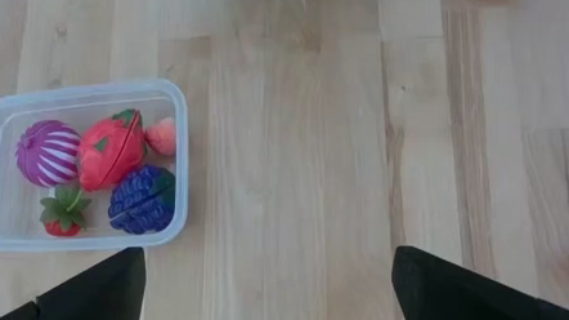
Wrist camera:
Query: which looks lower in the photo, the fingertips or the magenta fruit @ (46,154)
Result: The fingertips are lower in the photo.
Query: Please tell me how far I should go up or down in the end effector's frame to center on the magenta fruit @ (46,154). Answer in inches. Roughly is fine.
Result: Shift 1 in down.
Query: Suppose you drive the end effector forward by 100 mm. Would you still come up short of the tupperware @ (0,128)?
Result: yep
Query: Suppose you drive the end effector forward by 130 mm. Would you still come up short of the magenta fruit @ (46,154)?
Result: yep
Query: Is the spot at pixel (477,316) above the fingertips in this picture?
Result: Nope.
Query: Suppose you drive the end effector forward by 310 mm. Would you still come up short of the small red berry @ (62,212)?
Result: nope
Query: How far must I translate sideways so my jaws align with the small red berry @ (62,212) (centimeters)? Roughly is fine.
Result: That's 15 cm to the left.
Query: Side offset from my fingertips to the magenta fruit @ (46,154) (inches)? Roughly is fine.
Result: About 6 in to the left.
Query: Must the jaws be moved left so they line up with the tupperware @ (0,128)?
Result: yep
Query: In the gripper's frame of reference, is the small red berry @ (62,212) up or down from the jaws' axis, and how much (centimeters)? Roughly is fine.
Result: Move 7 cm down.
